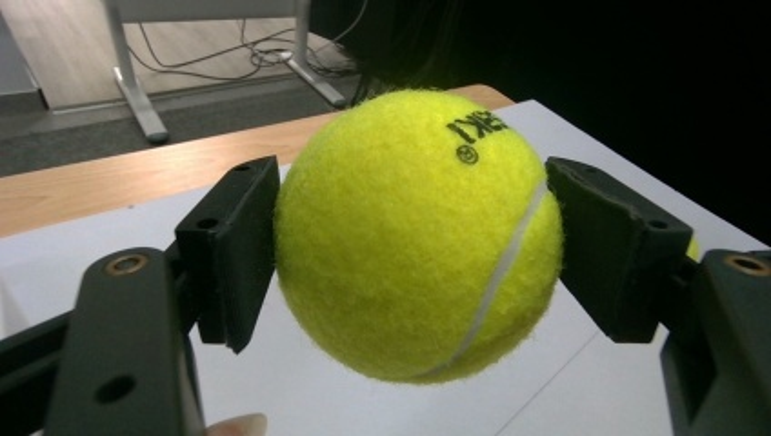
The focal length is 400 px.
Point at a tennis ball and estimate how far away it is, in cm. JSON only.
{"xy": [419, 222], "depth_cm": 7.6}
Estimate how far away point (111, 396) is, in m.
0.050
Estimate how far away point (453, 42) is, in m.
1.595
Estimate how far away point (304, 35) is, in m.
1.937
